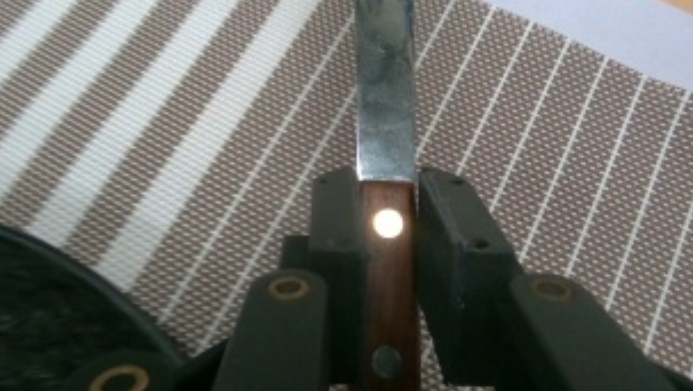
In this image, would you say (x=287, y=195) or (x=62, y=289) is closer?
(x=62, y=289)

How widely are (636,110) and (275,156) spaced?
0.110m

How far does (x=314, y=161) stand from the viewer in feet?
0.459

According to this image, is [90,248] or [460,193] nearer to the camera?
[460,193]

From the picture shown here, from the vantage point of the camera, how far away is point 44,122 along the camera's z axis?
0.453 feet

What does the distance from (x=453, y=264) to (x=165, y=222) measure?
0.086m

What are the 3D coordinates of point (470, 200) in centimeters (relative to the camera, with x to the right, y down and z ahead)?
(2.2, 0.1, 9.1)

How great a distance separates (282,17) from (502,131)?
0.075 meters

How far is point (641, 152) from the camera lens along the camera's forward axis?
0.146 meters

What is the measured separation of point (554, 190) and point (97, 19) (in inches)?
5.72

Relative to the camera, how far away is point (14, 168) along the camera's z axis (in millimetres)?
134

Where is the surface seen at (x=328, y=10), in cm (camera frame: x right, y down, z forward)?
(-0.6, -5.8, 15.4)

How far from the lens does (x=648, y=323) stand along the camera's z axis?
133 millimetres

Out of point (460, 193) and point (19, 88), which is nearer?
point (460, 193)

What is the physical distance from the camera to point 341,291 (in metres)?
0.077

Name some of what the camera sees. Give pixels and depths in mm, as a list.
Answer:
- striped placemat (588,156): 145 mm

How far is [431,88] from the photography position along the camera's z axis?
5.85 inches

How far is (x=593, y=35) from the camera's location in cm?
15.8
